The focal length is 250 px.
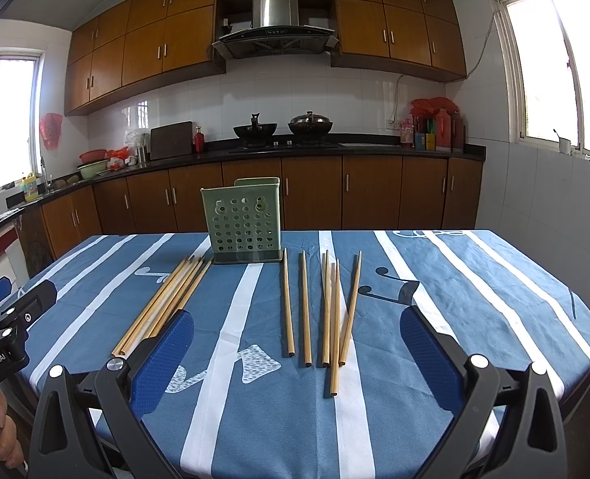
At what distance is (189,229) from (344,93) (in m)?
1.589

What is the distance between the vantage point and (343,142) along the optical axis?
1904 millimetres

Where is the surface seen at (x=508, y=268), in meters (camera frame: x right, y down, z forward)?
(0.423, 0.059, 0.357)

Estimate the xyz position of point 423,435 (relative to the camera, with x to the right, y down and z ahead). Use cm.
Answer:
(10.8, 16.6, 14.0)

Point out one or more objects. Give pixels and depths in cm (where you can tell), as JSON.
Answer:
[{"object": "green perforated utensil holder", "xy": [244, 222], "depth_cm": 40.7}, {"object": "table ran brown kitchen cabinets", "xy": [310, 190], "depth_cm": 150.7}, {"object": "steel range hood", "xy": [273, 21]}]

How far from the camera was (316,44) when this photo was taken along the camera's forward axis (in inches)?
55.36

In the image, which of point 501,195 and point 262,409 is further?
point 501,195

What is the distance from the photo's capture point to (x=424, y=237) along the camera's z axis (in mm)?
520

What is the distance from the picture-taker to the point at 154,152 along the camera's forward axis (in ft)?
5.908

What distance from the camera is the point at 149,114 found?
174.9 centimetres

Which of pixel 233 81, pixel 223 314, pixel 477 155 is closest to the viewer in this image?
pixel 223 314

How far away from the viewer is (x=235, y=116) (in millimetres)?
1807

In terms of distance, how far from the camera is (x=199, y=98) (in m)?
1.731

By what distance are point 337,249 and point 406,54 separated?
69.04 inches

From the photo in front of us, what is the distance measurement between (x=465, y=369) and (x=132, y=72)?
2.233 metres

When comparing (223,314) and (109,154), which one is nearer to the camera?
(223,314)

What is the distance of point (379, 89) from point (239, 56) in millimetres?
1182

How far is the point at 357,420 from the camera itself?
0.549 feet
